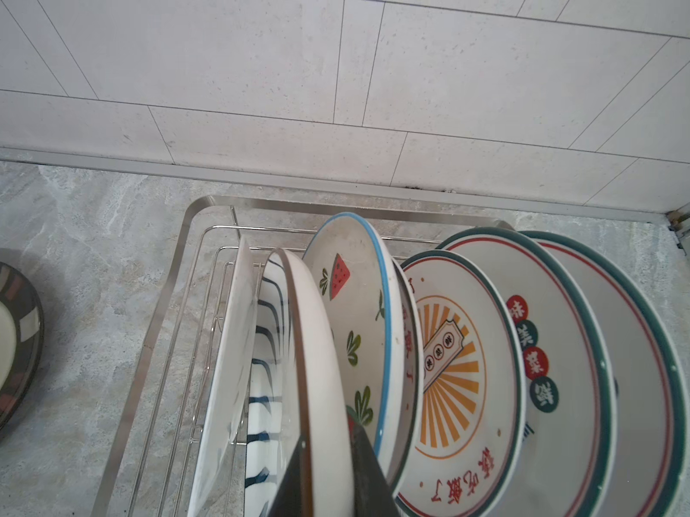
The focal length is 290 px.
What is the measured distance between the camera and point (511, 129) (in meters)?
0.391

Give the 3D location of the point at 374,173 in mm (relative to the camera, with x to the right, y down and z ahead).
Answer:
(41, -117, 452)

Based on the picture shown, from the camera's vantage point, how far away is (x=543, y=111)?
373mm

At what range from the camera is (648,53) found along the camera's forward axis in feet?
1.058

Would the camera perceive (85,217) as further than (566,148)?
No

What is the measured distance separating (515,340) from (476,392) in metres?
0.049

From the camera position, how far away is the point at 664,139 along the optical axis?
401 mm

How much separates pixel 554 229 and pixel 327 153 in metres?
0.341

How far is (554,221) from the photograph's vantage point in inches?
17.68

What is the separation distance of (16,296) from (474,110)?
0.549 m

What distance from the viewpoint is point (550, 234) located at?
200 millimetres

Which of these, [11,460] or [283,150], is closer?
[11,460]

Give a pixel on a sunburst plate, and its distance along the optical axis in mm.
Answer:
(460, 358), 203 mm

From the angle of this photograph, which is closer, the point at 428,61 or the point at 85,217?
the point at 428,61

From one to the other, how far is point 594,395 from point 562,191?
43.4 cm

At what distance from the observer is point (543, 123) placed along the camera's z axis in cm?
38.4

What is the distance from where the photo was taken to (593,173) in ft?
1.469

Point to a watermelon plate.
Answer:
(352,304)

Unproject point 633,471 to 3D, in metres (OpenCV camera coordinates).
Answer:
(0.136, 0.094, 0.141)
